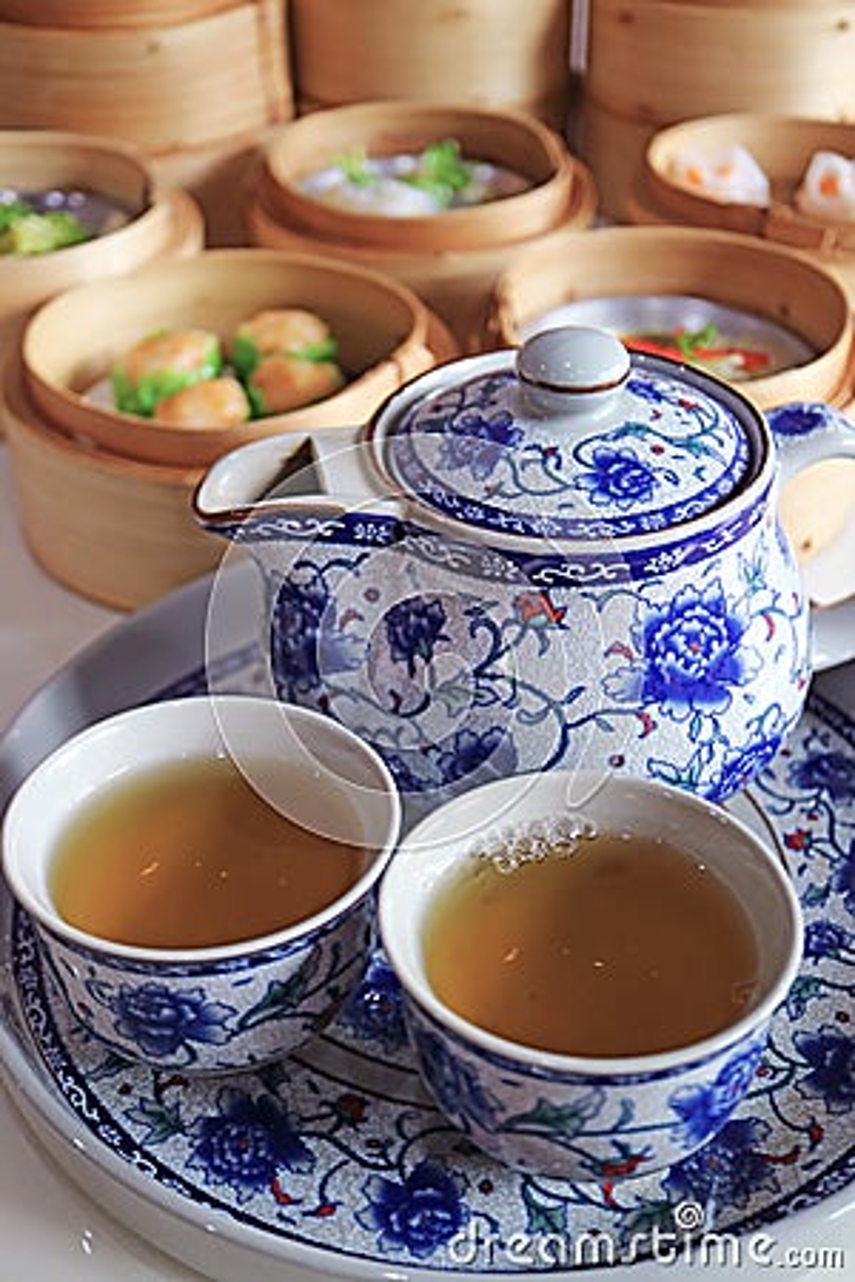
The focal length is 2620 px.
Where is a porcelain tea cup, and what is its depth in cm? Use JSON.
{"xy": [585, 1086], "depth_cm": 49.1}
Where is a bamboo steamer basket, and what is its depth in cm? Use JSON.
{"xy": [218, 306], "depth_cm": 77.0}
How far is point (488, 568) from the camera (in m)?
0.535
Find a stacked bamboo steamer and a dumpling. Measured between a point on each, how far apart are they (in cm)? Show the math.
Stacked bamboo steamer: at (423, 240), depth ≈ 78.4 cm
Dumpling: at (163, 368), depth ≈ 72.8 cm
Offset in the image plane ≈ 8.4 cm
Depth offset = 78.4 - 72.8 = 5.6 cm
Distance = √(offset in the image plane² + depth offset²) = √(8.4² + 5.6²) = 10.1 cm
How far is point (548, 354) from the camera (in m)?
0.539
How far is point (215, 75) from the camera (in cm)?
86.3
